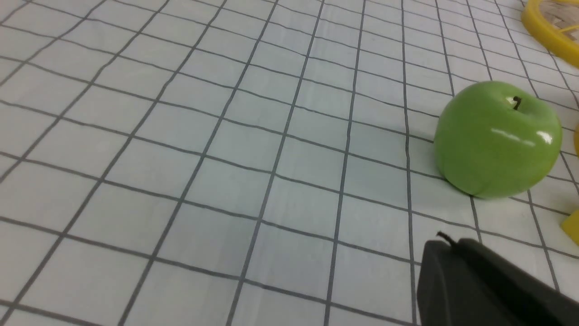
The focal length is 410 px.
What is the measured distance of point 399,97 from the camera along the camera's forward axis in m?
0.365

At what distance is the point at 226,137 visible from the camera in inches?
11.17

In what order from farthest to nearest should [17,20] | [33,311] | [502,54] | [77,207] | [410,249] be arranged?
[502,54] → [17,20] → [410,249] → [77,207] → [33,311]

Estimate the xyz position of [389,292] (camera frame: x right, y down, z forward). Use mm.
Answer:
(54, 69, 229)

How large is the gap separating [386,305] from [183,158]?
0.495ft

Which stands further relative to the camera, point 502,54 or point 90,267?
point 502,54

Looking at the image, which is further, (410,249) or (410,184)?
(410,184)

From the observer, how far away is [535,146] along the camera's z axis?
0.255 metres

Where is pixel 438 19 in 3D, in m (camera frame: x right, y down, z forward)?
(0.179, -0.181, 0.500)

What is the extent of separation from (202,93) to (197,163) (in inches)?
2.83

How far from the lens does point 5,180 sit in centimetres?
22.5

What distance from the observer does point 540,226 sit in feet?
0.955

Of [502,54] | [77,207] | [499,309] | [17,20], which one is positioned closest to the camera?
[499,309]

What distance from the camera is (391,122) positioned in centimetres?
33.8

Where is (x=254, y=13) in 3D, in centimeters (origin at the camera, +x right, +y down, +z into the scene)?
(-3.8, -15.6, 41.2)

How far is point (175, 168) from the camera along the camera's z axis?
25.5cm

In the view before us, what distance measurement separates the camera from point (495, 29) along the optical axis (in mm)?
518

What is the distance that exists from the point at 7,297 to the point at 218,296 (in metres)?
0.095

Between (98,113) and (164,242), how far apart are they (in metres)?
0.111

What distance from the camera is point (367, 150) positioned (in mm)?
307

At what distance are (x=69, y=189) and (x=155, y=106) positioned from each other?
3.41 inches

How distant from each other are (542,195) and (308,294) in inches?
8.33

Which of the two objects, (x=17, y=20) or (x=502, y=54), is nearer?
(x=17, y=20)
